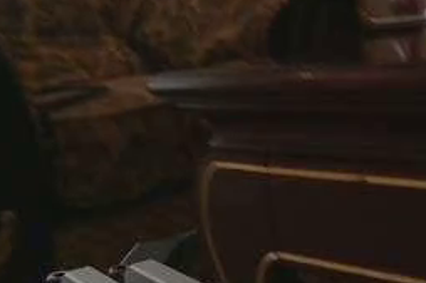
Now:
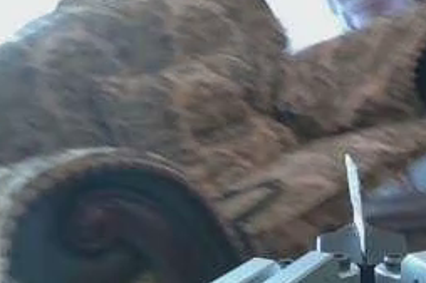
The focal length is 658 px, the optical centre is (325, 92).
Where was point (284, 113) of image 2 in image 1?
[139, 42]
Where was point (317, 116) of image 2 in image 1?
[170, 51]
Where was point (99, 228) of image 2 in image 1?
out of view
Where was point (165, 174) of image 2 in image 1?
out of view
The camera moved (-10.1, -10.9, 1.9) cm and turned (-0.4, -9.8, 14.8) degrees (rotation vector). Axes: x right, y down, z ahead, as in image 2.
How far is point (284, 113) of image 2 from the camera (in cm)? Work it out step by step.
Match in image 1: (139, 42)
Lens distortion: small
Without the rotation = (139, 42) rotated by (0.4, 9.8, -14.8) degrees = (248, 73)
Disparity in y = 73 - 113 = -40 px
Pixels from centre = 73 - 92 = -19 px
Depth = (focal length * move down - pixels from centre * move ahead) / disparity = (658 * (-10.9) - (-19) * 1.9) / (-40) = (-7172.2 - (-36.1)) / (-40) = -7136.1 / (-40) = 178.4 cm
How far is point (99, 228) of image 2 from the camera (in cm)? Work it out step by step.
Match in image 1: out of view, so can't triangulate
Estimated depth: about 90.8 cm
